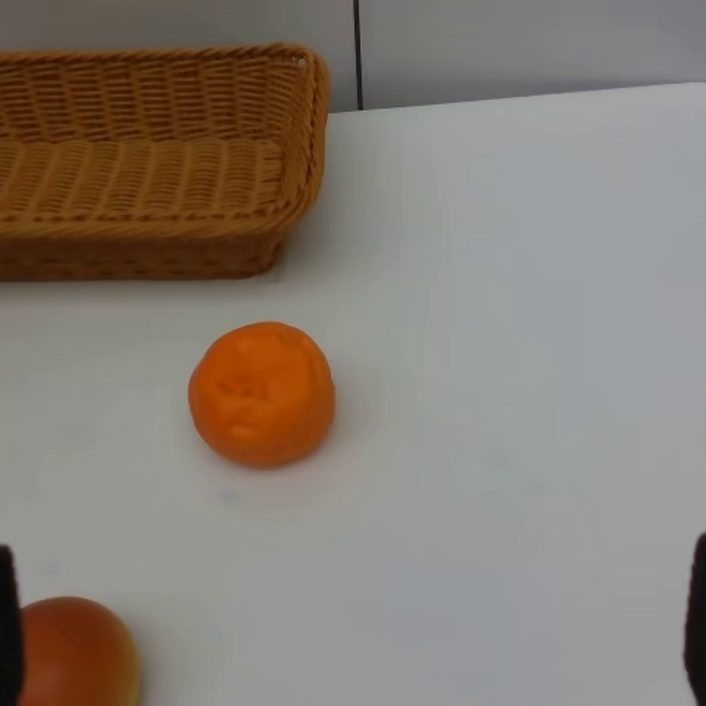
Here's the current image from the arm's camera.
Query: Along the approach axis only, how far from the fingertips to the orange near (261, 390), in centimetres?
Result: That'd be 28.4 centimetres.
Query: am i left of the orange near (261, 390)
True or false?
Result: false
